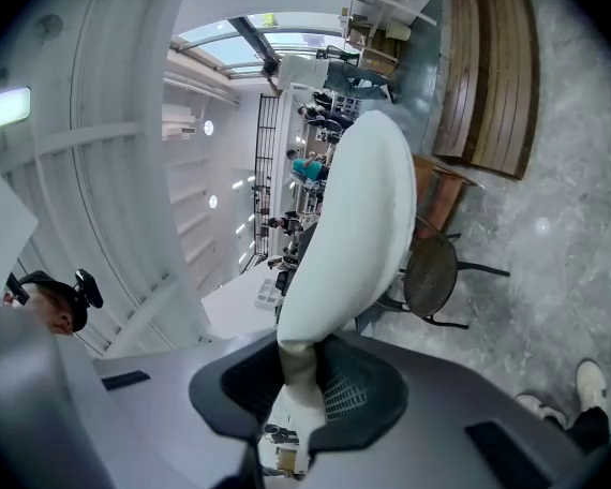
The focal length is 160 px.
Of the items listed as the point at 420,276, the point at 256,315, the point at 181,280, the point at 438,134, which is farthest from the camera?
the point at 256,315

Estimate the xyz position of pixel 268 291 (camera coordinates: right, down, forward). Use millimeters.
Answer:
(-1178, 1476, 4950)

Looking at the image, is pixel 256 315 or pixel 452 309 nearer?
pixel 452 309

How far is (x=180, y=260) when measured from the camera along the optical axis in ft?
6.447

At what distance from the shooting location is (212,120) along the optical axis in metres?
4.992

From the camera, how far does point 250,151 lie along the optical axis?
6421 millimetres

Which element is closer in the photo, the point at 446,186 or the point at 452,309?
the point at 452,309

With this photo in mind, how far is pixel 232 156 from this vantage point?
6.314m

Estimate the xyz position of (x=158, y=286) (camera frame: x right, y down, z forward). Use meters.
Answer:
(-2.079, 0.570, 1.775)

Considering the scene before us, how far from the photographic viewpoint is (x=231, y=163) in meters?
6.503

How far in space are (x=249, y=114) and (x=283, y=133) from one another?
168.5 cm

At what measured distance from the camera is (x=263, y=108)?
5.406 m

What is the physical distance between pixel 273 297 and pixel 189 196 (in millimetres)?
4792

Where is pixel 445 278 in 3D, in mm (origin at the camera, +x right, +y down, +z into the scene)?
(614, 141, 571)

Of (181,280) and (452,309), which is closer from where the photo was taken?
(452,309)

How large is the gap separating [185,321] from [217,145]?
6.582 metres

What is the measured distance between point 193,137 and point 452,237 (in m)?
7.367

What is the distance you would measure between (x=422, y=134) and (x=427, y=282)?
3.965 ft

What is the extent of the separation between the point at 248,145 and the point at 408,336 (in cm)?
794.6

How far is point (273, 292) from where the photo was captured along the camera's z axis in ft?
16.024

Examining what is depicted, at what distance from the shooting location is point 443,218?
94.7cm

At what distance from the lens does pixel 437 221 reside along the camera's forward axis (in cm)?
100.1

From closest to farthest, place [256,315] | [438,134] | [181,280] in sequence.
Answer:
1. [438,134]
2. [181,280]
3. [256,315]
